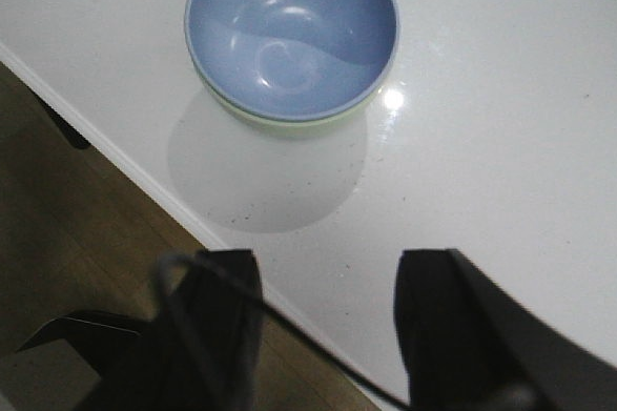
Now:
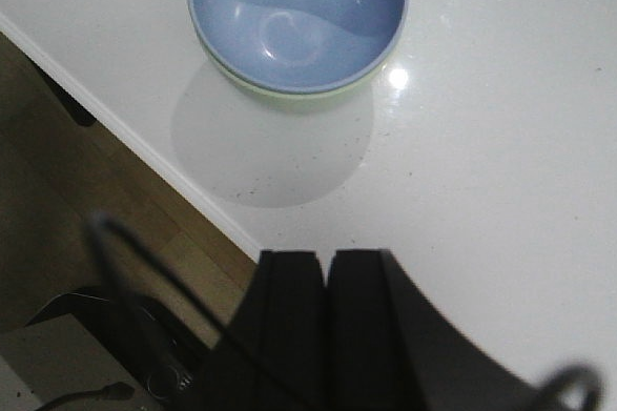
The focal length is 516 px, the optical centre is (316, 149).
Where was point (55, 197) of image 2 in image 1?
[49, 220]
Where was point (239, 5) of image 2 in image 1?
[235, 35]
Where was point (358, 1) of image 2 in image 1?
[352, 31]
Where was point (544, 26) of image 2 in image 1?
[533, 54]
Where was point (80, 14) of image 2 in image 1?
[79, 42]
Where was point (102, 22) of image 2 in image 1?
[100, 50]
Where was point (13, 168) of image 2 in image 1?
[7, 191]
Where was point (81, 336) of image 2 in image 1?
[73, 363]
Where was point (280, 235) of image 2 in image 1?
[274, 261]
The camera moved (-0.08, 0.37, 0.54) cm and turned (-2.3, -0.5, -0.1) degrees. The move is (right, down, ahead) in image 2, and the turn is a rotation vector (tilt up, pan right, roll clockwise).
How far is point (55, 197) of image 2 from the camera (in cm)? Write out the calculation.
In image 1: (49, 220)
Lens distortion: small
With the camera's turn undone = (49, 220) rotated by (2.3, 0.5, 0.1) degrees = (56, 198)
Parallax in x = 56 - 55 = 1 px, too small to triangulate
Estimated depth ≈ 113.5 cm
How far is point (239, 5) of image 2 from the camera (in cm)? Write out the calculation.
In image 1: (235, 35)
Lens distortion: small
With the camera's turn undone = (235, 35) rotated by (2.3, 0.5, 0.1) degrees = (239, 13)
Parallax in y = 13 - 5 = 8 px, too small to triangulate
Estimated depth ≈ 36.0 cm
